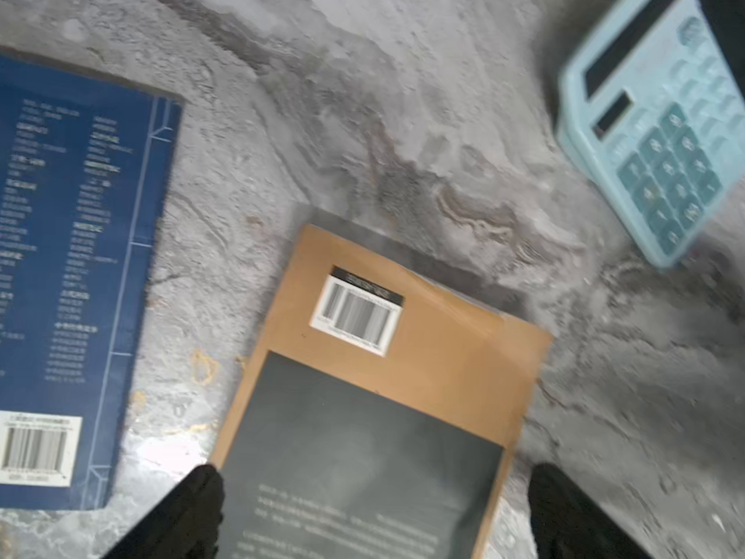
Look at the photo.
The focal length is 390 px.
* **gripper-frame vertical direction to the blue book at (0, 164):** up
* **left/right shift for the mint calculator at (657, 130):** right 0.164 m
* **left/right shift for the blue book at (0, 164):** left 0.171 m
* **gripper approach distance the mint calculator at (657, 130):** 0.183 m
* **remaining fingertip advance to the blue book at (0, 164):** 0.114 m
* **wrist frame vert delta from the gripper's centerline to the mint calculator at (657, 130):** up 0.055 m
